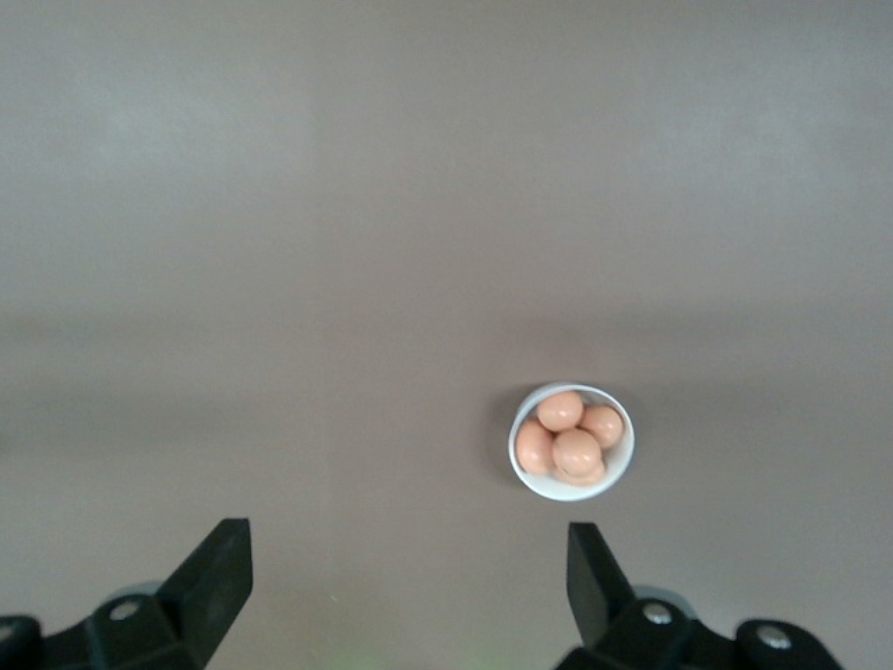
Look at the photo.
In terms of width, is the white bowl at pixel 618,457 larger than 50 millimetres? Return a boolean.
true
As the camera sees it, how much left or right, up or down, and forward or back does the white bowl at pixel 618,457 need to travel to get to the orange-brown egg at pixel 603,422? (in mm) Count right and down and forward as positive.
(-19, -36, -14)
